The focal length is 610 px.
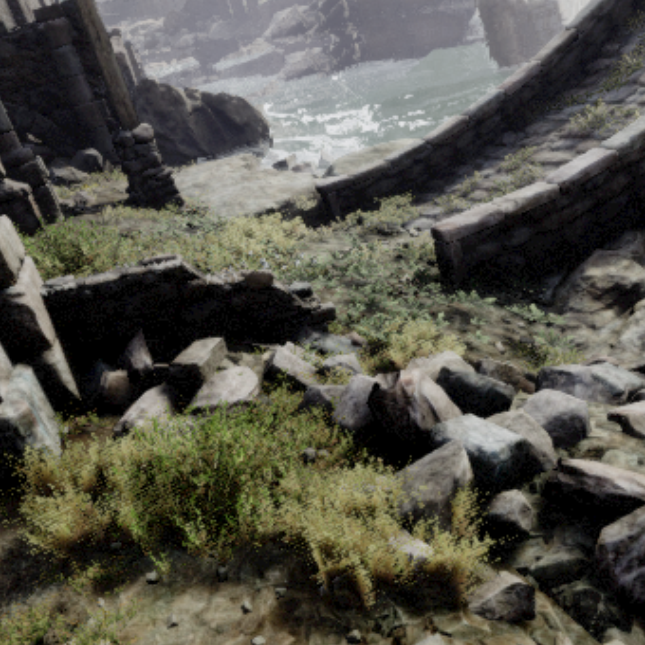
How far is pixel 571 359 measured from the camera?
5.68 m

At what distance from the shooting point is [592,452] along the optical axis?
346 centimetres

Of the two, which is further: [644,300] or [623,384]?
[644,300]

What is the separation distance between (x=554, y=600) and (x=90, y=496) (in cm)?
231

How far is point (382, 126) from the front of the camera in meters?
23.4

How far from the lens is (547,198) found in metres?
6.79

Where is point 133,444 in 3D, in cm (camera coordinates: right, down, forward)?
(-111, 73, 344)

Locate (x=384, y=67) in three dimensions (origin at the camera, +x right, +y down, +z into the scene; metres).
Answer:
(3.53, -14.88, 38.60)

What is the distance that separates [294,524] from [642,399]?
8.72ft

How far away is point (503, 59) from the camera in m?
28.2

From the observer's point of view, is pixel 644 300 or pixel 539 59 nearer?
pixel 644 300

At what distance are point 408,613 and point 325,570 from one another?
0.40 m

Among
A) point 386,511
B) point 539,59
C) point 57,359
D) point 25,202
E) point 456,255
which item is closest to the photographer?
point 386,511

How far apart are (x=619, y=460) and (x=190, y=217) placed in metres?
8.22

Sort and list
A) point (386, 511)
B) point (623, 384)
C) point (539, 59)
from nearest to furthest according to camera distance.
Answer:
1. point (386, 511)
2. point (623, 384)
3. point (539, 59)

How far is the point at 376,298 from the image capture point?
6.09 meters

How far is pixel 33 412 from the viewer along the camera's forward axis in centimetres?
344

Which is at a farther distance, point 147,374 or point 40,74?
point 40,74

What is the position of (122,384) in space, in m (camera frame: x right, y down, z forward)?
(-1.41, 0.45, 4.16)

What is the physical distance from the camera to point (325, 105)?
31.6 metres

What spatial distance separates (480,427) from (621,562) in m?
0.99

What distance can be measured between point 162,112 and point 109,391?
14.9 meters

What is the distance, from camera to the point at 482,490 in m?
3.19
